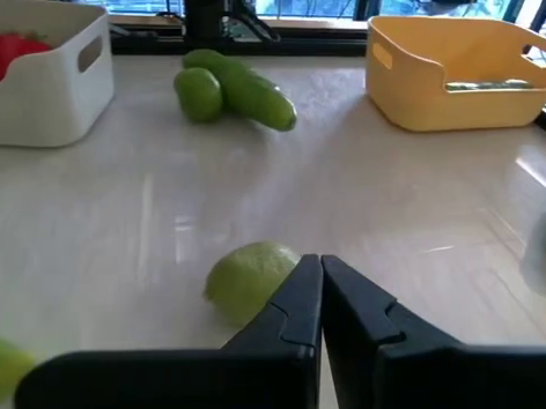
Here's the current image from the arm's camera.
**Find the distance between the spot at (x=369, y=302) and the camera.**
The camera is separated from the spot at (x=369, y=302) by 7.3 cm.

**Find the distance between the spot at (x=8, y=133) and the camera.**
The camera is separated from the spot at (x=8, y=133) by 32.0 cm.

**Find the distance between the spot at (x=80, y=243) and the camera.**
The camera is separated from the spot at (x=80, y=243) by 25.0 cm.

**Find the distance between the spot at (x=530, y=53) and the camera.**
The camera is separated from the spot at (x=530, y=53) by 43.9 cm.

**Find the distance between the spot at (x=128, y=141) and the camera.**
The camera is separated from the spot at (x=128, y=141) by 34.4 cm.

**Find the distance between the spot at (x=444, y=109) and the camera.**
The camera is separated from the spot at (x=444, y=109) by 36.1 cm.

